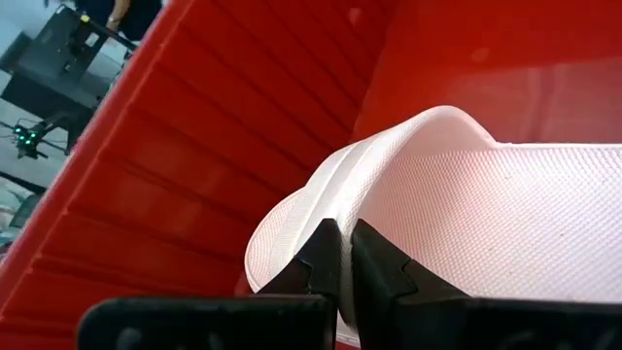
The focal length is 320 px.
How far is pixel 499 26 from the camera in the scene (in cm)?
28.9

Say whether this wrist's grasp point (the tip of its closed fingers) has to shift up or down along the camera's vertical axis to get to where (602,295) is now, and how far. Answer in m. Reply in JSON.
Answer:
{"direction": "down", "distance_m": 0.026}

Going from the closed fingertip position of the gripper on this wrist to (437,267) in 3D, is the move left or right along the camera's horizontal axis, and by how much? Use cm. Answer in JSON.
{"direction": "right", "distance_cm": 4.6}

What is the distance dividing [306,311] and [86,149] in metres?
0.202

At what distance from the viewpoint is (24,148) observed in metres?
2.834

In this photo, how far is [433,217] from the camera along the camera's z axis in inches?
5.90

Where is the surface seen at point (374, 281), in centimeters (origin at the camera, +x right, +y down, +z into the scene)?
(1.3, 2.2, 6.7)

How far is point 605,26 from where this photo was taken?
231 mm

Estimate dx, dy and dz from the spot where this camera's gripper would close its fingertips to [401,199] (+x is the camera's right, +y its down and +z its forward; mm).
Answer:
(32, -9, 42)

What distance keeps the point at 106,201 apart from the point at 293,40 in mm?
198

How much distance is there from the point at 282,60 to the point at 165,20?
0.098m

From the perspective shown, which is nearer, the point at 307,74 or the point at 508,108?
the point at 508,108

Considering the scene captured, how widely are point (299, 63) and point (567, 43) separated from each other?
0.708 feet

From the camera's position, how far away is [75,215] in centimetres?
18.1

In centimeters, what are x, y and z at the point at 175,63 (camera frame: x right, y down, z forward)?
(-9.4, -7.8, 21.2)

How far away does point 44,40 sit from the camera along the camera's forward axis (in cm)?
236.1

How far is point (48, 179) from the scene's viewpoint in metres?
2.978

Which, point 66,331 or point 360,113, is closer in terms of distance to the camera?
point 66,331

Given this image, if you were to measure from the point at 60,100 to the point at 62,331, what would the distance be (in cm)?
343.1

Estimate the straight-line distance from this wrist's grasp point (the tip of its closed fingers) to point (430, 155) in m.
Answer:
0.073

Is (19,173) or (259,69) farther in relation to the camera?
(19,173)

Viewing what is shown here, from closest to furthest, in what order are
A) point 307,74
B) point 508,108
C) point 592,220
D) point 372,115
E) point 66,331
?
1. point 592,220
2. point 66,331
3. point 508,108
4. point 307,74
5. point 372,115

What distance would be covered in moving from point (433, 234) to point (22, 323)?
0.220 meters

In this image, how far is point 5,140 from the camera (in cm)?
276.5

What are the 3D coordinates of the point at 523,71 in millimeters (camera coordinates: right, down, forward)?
(173, -88, 256)

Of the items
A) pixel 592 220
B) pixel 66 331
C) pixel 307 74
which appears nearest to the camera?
pixel 592 220

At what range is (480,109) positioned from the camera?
0.267 metres
